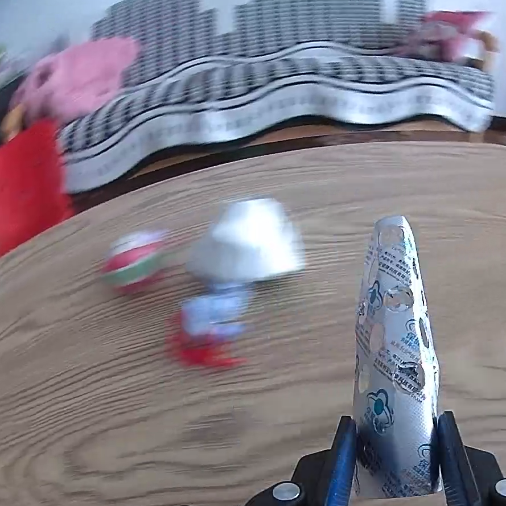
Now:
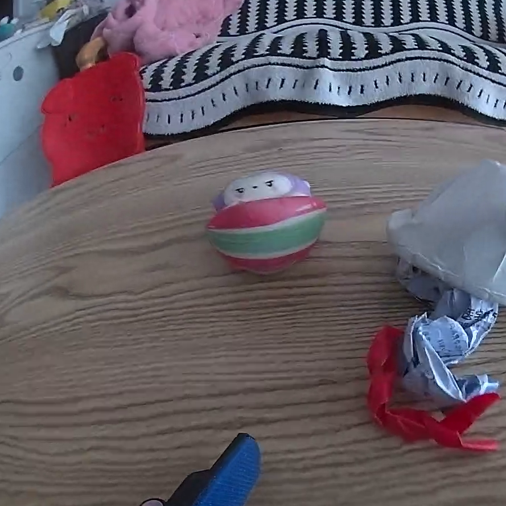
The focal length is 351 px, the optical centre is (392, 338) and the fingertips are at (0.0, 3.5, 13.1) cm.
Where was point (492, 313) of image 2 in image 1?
[242, 288]
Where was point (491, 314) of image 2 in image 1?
[241, 288]
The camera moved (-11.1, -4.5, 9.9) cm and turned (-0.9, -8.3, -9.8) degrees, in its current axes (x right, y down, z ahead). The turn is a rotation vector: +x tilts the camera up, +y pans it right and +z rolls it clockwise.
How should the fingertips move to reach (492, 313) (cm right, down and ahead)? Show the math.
Match in image 1: (242, 288)
Lens distortion: too large to triangulate
Depth by eye ≈ 14.8 cm
Right of the camera = (x − centre x) × depth / focal length = (492 − 392) × 14.8 / 351 = 4.2 cm
Down from the camera = (y − centre y) × depth / focal length = (313 − 338) × 14.8 / 351 = -1.1 cm
From the fingertips = (right, down, depth) − fingertips = (4.2, -1.1, 14.8) − (0.0, 3.5, 13.1) = (4.2, -4.6, 1.7) cm
Between the fingers? no
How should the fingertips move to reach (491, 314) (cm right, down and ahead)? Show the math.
Match in image 1: (241, 288)
Lens distortion: too large to triangulate
Depth by eye ≈ 14.8 cm
Right of the camera = (x − centre x) × depth / focal length = (491 − 392) × 14.8 / 351 = 4.2 cm
Down from the camera = (y − centre y) × depth / focal length = (314 − 338) × 14.8 / 351 = -1.0 cm
From the fingertips = (right, down, depth) − fingertips = (4.2, -1.0, 14.8) − (0.0, 3.5, 13.1) = (4.2, -4.5, 1.7) cm
Between the fingers? no
